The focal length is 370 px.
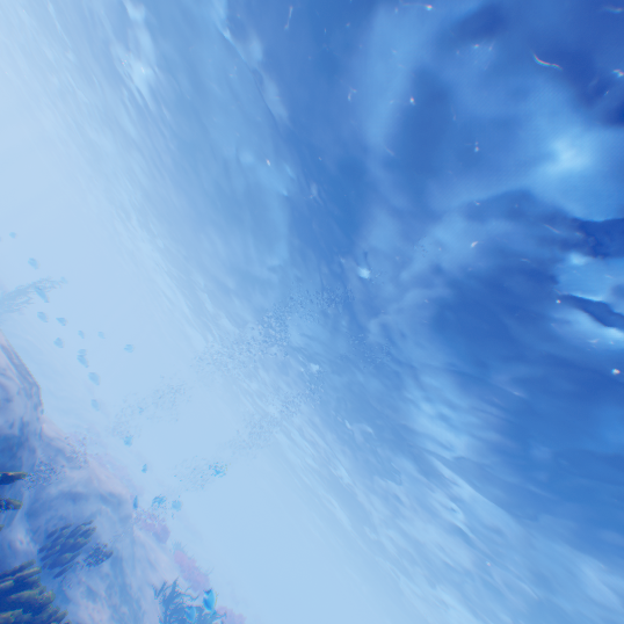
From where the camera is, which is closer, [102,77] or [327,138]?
[327,138]

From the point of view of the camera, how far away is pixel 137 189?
31.1 meters

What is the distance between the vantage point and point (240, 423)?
2247 inches

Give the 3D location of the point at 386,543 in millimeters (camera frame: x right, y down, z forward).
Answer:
(6232, 19298, 29569)

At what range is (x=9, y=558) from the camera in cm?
630

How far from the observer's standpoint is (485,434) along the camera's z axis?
12.8m

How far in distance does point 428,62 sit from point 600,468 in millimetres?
11037

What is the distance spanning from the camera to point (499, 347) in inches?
409

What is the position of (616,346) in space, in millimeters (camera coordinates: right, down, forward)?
(6594, 767, 7891)

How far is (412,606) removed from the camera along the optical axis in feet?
112

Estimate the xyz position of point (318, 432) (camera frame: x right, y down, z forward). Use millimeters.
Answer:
(510, 9290, 27902)

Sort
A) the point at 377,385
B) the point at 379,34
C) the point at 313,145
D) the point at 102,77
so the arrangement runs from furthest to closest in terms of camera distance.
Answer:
the point at 102,77 > the point at 377,385 > the point at 313,145 > the point at 379,34

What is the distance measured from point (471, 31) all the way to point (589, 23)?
78.5 inches

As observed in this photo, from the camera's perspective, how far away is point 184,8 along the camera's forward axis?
1374cm

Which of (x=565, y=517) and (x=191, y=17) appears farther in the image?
(x=191, y=17)

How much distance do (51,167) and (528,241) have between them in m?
79.4

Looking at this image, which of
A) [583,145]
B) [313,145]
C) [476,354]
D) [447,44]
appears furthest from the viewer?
[313,145]

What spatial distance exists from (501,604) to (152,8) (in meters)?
32.2

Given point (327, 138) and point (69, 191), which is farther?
point (69, 191)

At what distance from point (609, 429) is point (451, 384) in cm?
460

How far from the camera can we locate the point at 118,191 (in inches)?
1442

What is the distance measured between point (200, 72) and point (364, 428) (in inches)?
724

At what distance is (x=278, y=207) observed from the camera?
1565 cm
